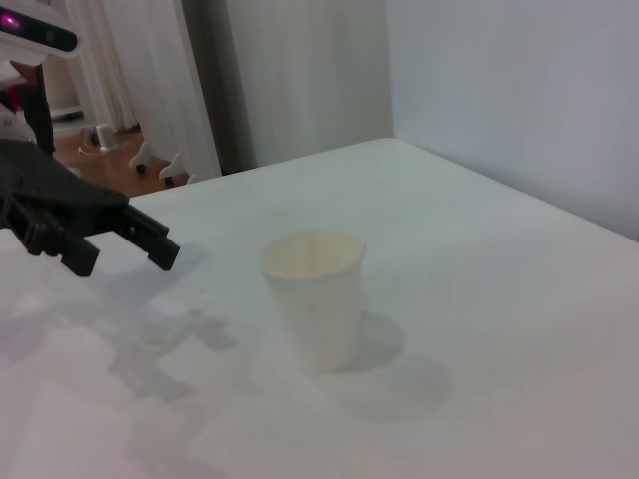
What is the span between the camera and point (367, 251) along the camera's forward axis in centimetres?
55.5

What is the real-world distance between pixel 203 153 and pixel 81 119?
1339 millimetres

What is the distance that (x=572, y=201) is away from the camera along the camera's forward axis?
580mm

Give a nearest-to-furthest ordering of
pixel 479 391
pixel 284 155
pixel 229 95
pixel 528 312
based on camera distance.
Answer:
pixel 479 391, pixel 528 312, pixel 284 155, pixel 229 95

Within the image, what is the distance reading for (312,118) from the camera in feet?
4.319

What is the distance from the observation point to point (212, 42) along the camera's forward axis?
1822mm

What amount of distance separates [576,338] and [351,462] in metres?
0.184

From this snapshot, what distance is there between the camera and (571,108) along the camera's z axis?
54.7 cm

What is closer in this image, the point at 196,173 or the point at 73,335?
the point at 73,335

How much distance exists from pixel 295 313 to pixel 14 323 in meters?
0.261

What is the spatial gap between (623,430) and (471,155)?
415mm

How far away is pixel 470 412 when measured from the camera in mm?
363

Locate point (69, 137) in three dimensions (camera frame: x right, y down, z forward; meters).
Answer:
(-1.165, -0.472, 2.768)

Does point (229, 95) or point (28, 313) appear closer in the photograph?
point (28, 313)

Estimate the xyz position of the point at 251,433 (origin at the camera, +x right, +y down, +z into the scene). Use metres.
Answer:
(-0.045, 0.115, 0.363)

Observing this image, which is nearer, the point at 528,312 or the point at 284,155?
the point at 528,312

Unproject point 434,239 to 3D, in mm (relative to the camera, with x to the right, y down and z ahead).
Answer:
(101, -2, 565)

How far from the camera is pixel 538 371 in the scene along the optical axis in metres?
0.390

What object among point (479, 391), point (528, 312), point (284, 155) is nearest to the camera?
point (479, 391)

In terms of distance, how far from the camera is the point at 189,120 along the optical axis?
190.9cm

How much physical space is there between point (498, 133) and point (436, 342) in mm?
308

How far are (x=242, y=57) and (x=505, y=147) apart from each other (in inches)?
44.28

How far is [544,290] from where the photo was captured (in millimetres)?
472
